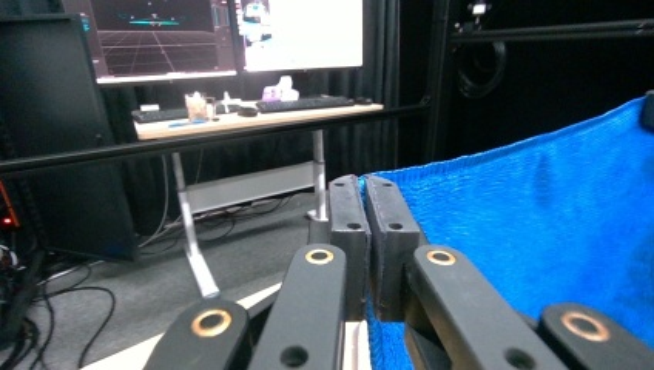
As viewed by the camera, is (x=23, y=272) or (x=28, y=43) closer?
(x=28, y=43)

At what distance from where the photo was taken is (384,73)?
92.40 inches

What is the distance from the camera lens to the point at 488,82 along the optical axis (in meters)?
1.353

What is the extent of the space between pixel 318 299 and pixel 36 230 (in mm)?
2044

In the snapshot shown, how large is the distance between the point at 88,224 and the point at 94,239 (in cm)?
7.5

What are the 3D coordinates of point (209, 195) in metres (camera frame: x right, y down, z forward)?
(-0.588, 0.047, 1.660)

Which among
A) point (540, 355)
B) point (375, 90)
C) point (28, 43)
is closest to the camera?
point (540, 355)

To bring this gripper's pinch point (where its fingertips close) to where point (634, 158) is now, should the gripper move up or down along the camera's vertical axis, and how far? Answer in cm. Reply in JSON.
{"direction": "up", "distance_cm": 2.7}

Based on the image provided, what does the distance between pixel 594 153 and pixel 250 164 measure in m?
2.016

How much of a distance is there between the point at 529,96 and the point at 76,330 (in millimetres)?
1926

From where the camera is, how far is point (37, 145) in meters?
1.384

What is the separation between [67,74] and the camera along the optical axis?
3.942 ft

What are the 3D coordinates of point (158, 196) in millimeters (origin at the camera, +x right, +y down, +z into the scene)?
(-938, 61, 1848)

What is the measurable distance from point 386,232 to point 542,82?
4.528ft

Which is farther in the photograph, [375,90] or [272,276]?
[375,90]

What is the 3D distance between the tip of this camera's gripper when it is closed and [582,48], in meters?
1.307

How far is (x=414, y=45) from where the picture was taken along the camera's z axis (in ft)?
4.628

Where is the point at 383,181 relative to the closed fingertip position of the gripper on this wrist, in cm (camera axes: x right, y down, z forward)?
(0.9, -0.9, 0.1)

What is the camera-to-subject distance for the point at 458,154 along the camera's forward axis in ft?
5.155

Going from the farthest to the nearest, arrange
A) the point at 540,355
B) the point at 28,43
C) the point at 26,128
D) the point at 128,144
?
the point at 26,128
the point at 28,43
the point at 128,144
the point at 540,355

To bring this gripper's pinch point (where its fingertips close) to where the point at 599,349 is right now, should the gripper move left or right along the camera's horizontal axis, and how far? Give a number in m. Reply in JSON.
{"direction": "right", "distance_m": 0.031}

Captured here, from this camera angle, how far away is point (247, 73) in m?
1.588

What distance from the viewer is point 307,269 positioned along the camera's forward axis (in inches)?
2.64

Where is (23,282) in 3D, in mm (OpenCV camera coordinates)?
(-1237, 397, 1355)

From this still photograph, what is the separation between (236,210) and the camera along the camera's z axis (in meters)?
2.188

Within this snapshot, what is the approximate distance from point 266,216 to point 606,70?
5.724 feet
